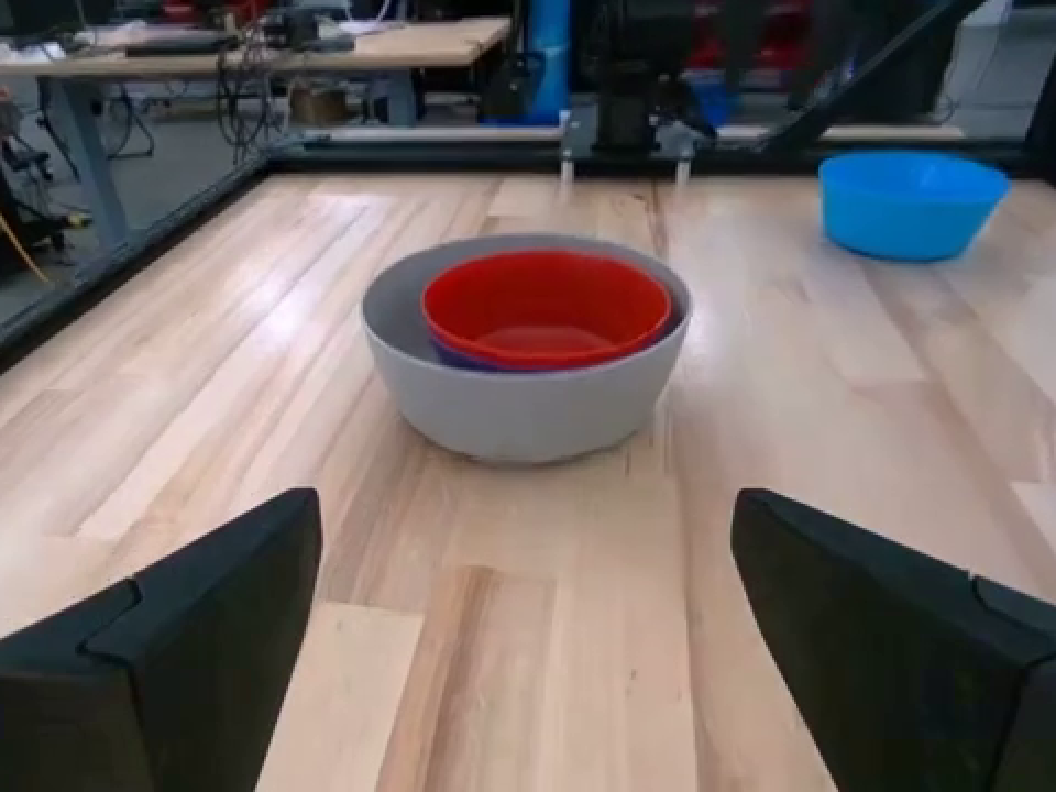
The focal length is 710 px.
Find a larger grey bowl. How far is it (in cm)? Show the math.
Location: (529, 419)
Edges: (372, 348), (678, 348)
Span in the image = 678 - 372 = 306 px
True span ~ 13.1 cm
Distance = focal length * true span / span in the image = 710 * 13.1 / 306 = 30.4 cm
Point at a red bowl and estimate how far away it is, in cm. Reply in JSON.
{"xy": [537, 309], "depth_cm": 38.2}
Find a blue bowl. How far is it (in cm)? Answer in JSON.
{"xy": [881, 221], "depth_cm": 49.5}
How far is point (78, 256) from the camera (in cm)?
256.3
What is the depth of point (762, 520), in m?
0.10
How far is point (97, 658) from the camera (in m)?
0.06
